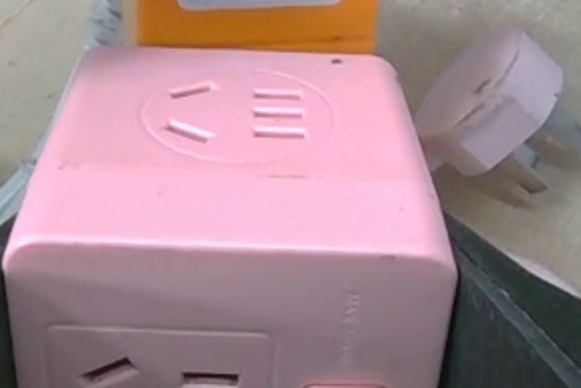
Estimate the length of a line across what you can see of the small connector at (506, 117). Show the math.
Real span ≈ 3.5 cm
Edge pixels: (450, 167), (561, 71)
Apparent span = √((561 - 450)² + (167 - 71)²) = 147 px
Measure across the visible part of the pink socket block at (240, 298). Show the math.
Real span ≈ 5.7 cm
Edge pixels: (8, 291), (451, 305)
Apparent span = √((451 - 8)² + (305 - 291)²) = 443 px
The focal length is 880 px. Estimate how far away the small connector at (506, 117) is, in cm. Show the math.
Depth = focal length · real span / apparent span = 880 · 3.5 / 147 = 21.0 cm
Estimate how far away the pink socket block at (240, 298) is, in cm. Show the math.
Depth = focal length · real span / apparent span = 880 · 5.7 / 443 = 11.3 cm
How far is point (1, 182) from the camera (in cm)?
28.9
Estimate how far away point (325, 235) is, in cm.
11.1
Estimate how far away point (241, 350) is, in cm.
11.2
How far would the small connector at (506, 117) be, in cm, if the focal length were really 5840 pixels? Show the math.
Depth = focal length · real span / apparent span = 5840 · 3.5 / 147 = 139.0 cm
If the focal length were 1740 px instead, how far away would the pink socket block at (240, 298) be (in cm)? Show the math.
Depth = focal length · real span / apparent span = 1740 · 5.7 / 443 = 22.4 cm
